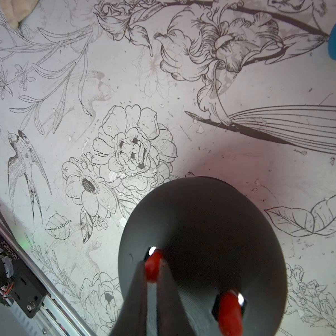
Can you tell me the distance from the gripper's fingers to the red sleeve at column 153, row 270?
5 mm

